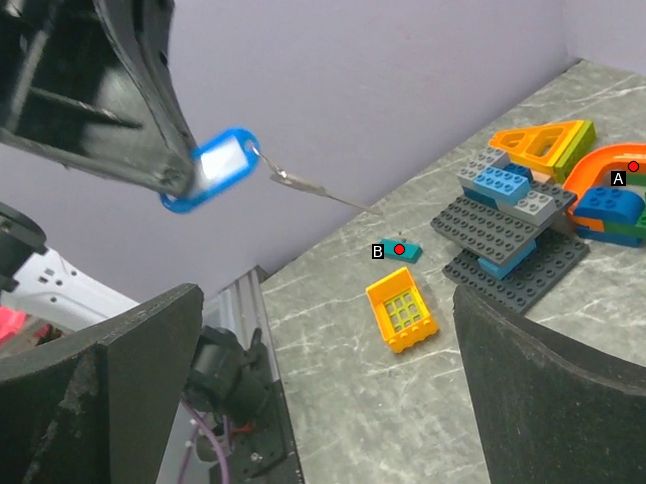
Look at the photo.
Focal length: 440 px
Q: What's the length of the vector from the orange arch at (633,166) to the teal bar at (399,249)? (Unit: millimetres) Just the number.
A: 317
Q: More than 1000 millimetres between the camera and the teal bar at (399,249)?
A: no
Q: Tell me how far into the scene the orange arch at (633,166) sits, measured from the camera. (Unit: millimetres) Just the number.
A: 504
